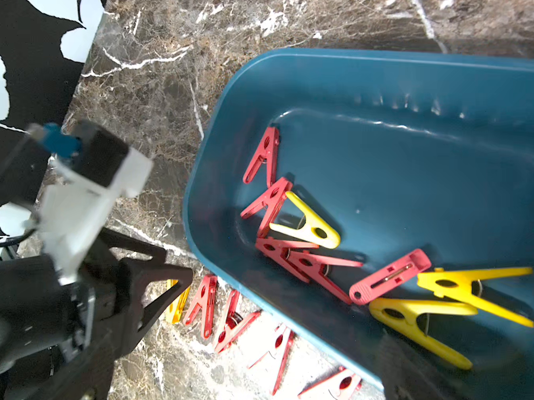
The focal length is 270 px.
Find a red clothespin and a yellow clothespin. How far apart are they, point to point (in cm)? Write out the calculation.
Red clothespin: pixel (403, 269), depth ≈ 17.7 cm
Yellow clothespin: pixel (398, 312), depth ≈ 18.0 cm
Gap in the image plane ≈ 2.8 cm
Depth gap = 18.0 - 17.7 = 0.3 cm
Straight-line distance = sqrt(gap in the image plane^2 + depth gap^2) = sqrt(2.8^2 + 0.3^2) = 2.8 cm
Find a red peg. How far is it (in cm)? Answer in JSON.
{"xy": [208, 288], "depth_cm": 26.4}
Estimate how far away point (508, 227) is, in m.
0.165
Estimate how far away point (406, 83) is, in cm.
17.4
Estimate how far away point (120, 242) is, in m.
0.233
